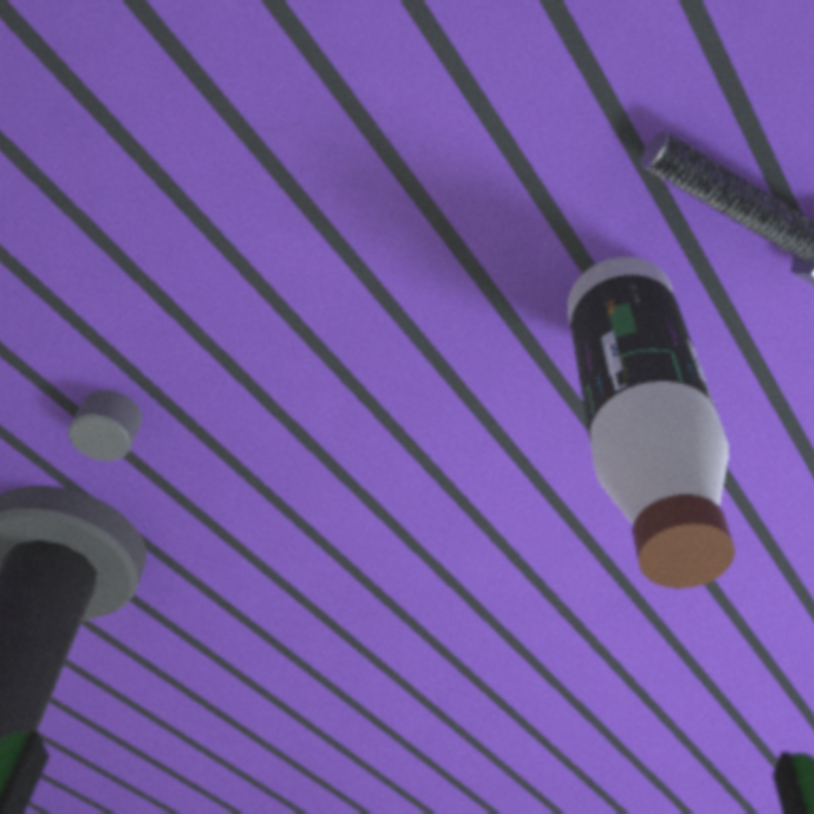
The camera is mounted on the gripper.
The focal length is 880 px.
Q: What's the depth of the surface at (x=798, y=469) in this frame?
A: Relative to the camera, the surface at (x=798, y=469) sits at a depth of 45.5 centimetres.
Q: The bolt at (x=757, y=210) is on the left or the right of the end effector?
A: From the hand's current position, the bolt at (x=757, y=210) is to the right.
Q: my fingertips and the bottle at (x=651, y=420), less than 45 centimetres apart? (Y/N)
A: Y.
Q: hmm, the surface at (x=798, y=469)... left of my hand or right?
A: To center on the surface at (x=798, y=469), the arm must translate right.
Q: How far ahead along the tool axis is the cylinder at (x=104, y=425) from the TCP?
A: To be level with the cylinder at (x=104, y=425), the gripper must still advance 24.6 centimetres.
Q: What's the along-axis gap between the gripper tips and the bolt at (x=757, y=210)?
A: The axial distance from the jaws to the bolt at (x=757, y=210) is 25.3 centimetres.
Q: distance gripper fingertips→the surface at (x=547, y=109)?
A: The separation between the fingertips and the surface at (x=547, y=109) measures 27.1 centimetres.
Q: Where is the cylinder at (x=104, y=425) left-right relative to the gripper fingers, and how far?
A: Lining my fingers up with the cylinder at (x=104, y=425) takes a sideways move of 16.5 centimetres left.
